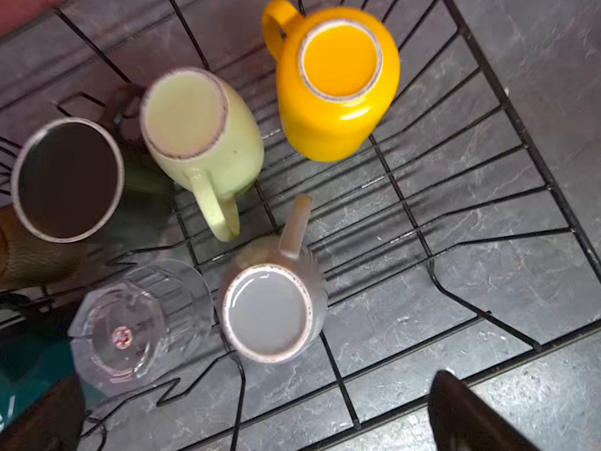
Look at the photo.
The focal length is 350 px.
Where do I need to move, side to side and up and down, to be pointing at the yellow mug near (337,57) in mm? Answer in JSON. Count left and down as positive.
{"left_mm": -52, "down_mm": -60}
how much further forward from the gripper tips to the yellow mug near (337,57)
Use mm. Answer in JSON.
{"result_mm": 170}
After a 400 mm push forward along its pointing axis, is the end effector still shy of the dish rack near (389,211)? Answer in JSON.
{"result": false}
Gripper needs to go left or right to reach the dish rack? Answer in JSON.
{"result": "right"}
